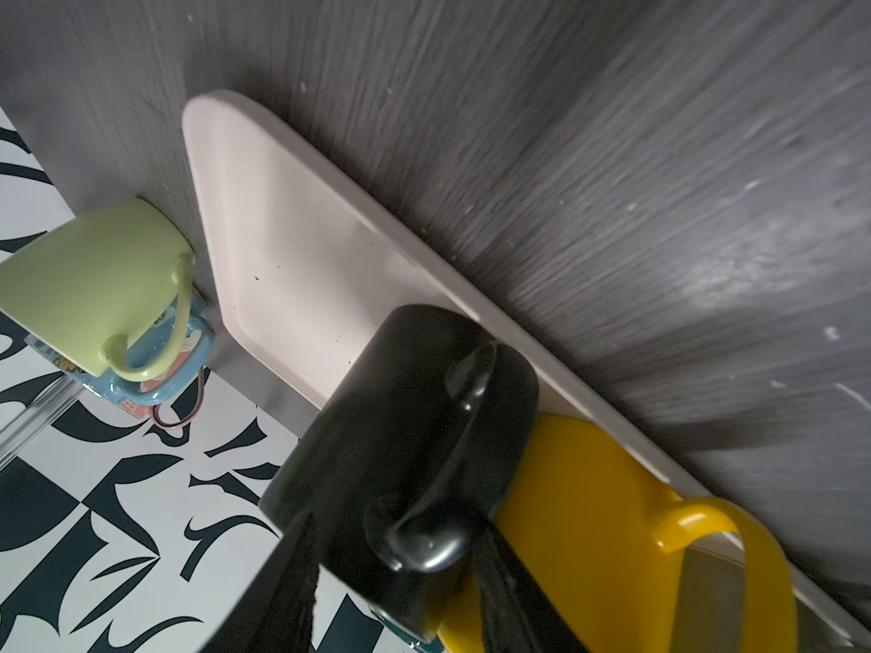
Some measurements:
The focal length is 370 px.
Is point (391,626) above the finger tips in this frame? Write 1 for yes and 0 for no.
0
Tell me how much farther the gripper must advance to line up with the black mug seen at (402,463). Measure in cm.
2.8 centimeters
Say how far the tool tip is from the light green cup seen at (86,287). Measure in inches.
9.6 inches
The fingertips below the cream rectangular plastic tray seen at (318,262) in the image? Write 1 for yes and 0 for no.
1
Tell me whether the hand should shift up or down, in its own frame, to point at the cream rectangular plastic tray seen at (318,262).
up
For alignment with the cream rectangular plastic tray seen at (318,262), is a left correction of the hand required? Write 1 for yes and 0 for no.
1
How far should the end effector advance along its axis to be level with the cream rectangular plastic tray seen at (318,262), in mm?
120 millimeters
